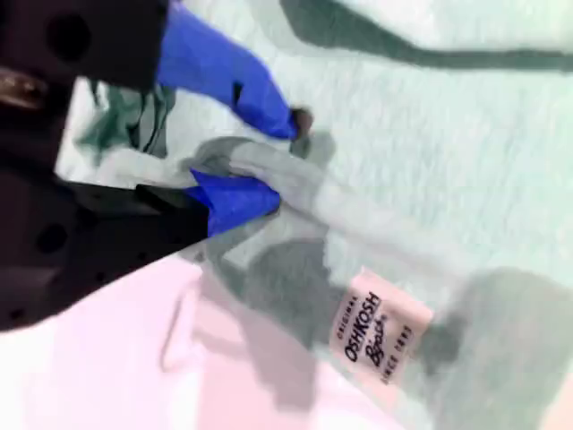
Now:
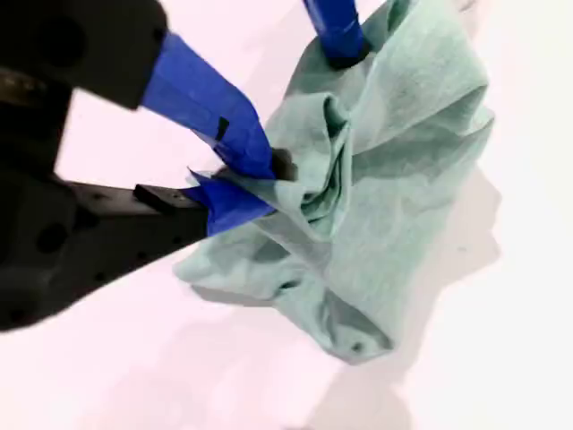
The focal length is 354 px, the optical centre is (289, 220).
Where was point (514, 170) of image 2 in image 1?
out of view
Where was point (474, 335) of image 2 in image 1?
[460, 292]
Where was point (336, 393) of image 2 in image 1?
[260, 366]
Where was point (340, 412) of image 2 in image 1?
[266, 391]
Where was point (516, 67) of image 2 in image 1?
out of view
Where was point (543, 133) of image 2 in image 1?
out of view
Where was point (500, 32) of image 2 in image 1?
out of view
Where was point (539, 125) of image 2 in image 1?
out of view
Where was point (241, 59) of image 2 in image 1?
out of view
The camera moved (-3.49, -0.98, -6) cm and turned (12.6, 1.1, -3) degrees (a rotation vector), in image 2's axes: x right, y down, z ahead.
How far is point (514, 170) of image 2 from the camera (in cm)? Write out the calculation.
Same point in image 1: out of view, so can't triangulate
Depth by eye ≈ 12.9 cm
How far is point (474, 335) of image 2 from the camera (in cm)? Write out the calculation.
Same point in image 1: (460, 292)
Lens distortion: small
With the camera's turn undone = (460, 292) rotated by (-12.6, -1.1, 3) degrees = (458, 387)
Parallax in y = 387 - 335 = 52 px
Pixels from centre = 387 - 220 = 167 px
Depth = (focal length * move down - pixels from centre * move ahead) / parallax = (354 * (-0.98) - 167 * (-6)) / 52 = (-346.92 - (-1002)) / 52 = 655.08 / 52 = 12.6 cm
